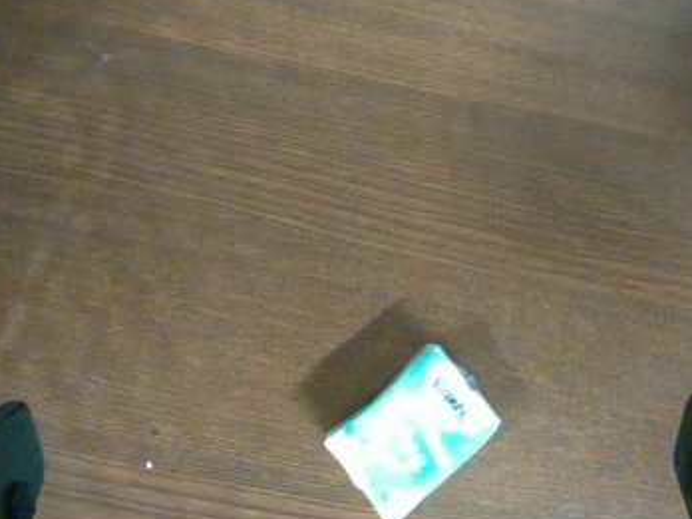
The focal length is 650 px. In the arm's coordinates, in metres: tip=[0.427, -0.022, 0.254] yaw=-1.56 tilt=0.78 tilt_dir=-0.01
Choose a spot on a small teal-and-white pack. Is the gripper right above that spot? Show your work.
Small teal-and-white pack: at (422, 430)
Where the gripper would land: (348, 426)
Gap right in the picture ~ 0.036 m
Gap up in the picture ~ -0.001 m
Picture right, in the arm's axes = (cos(yaw), sin(yaw)) = (cos(-1.56), sin(-1.56)) = (0.011, -1.000)
Picture up, in the arm's axes = (-sin(yaw), cos(yaw)) = (1.000, 0.011)
Move = gap right * picture right + gap up * picture up = 0.036 * (0.011, -1.000) + (-0.001) * (1.000, 0.011) = (-0.001, -0.036) m
New position = tip + move = (0.427, -0.022) + (-0.001, -0.036) = (0.426, -0.058) m
Length of the move = sqrt((-0.001)**2 + (-0.036)**2) = 0.036 m
Lined up (within 0.02 m)? 0.036 >= 0.02, so no
